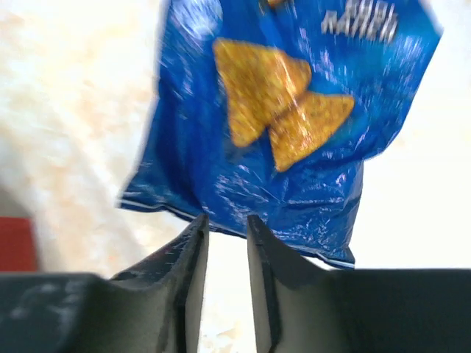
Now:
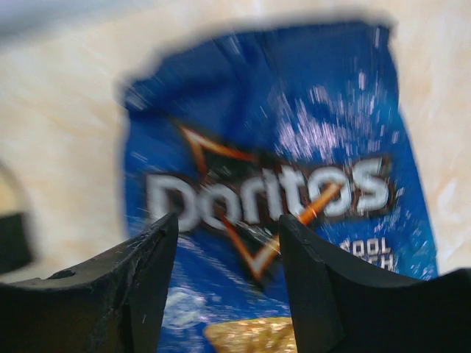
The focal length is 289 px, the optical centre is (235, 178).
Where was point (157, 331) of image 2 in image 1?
on the gripper
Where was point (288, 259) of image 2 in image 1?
on the gripper
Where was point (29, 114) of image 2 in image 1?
out of view
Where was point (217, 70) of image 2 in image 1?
out of view
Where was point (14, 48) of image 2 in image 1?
out of view
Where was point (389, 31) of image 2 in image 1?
out of view
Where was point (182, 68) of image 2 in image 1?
out of view
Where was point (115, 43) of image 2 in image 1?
out of view
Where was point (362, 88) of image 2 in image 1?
out of view
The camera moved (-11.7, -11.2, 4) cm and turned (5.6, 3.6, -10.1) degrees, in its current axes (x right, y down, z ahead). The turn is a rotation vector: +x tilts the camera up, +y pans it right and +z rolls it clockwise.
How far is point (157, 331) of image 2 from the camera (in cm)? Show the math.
Match in image 1: it moves with the camera, so can't triangulate
Depth by eye ~ 10.7 cm
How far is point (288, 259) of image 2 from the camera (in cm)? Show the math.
Match in image 1: it moves with the camera, so can't triangulate
Depth by eye ~ 12.3 cm
